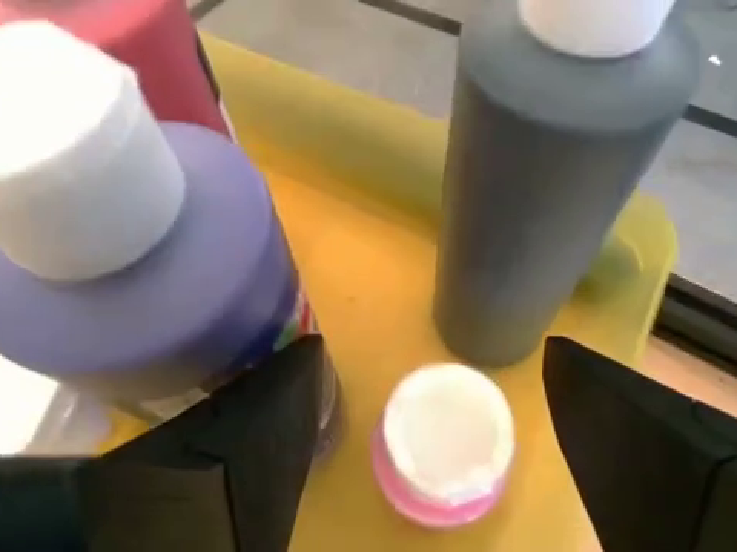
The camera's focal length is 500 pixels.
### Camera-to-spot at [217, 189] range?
About 3.2 inches.

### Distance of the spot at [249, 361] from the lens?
About 3.5 inches.

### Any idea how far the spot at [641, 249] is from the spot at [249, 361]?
About 5.6 inches.

